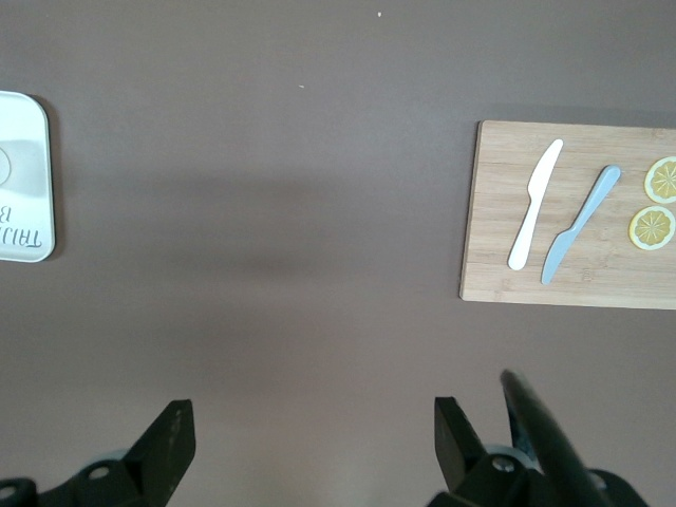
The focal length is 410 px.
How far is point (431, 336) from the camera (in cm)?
58.7
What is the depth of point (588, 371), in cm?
59.8
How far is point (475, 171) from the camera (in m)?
0.53
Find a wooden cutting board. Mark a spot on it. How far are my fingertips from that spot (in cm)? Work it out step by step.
Where the fingertips would meet: pixel (313, 404), depth ≈ 16.4 cm
Wooden cutting board: pixel (604, 271), depth ≈ 55.0 cm
Ahead = object depth - fingertip depth = 55.0 - 16.4 = 38.6 cm
Right of the fingertips ≈ 36.9 cm
Down from the fingertips ≈ -3.7 cm
Straight-line distance = √(ahead² + right² + down²) = √(38.6² + 36.9² + (-3.7)²) = 53.5 cm
